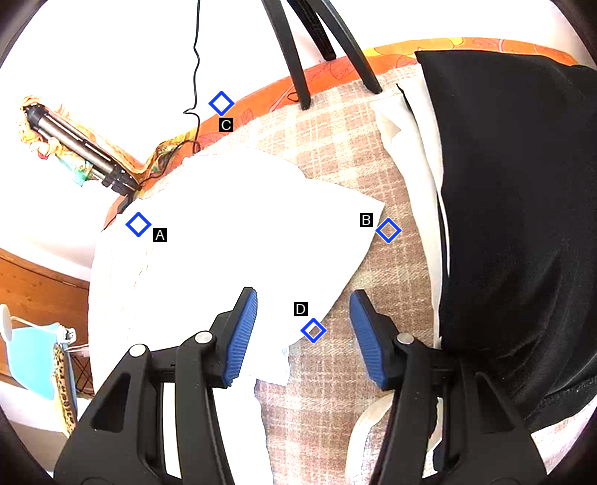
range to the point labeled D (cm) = 12.8
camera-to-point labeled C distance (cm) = 28.1
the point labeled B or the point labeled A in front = point labeled B
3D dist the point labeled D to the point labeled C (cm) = 31.7
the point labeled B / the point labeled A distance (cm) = 33.9
